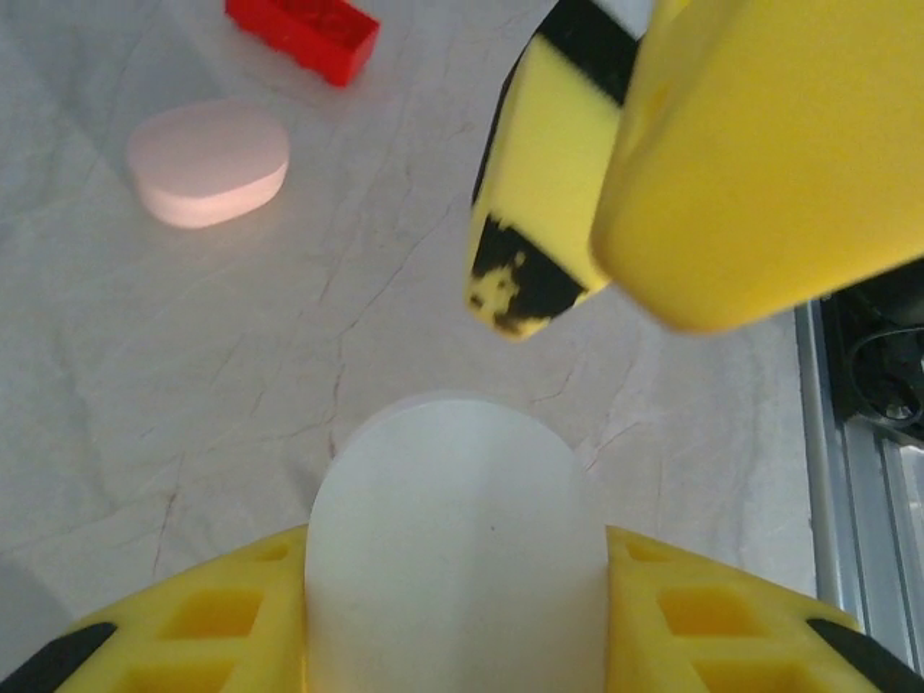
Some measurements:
In the image, the white charging case at (455, 556) is, relative to the red brick at (303, 32), on the right.
In the image, the pink case at (210, 162) is, relative to the white charging case at (455, 556), on the left.
depth from camera, the white charging case at (455, 556) vs the pink case at (210, 162): closer
In image terms, the vertical direction the red brick at (303, 32) must move to reach the white charging case at (455, 556) is down.
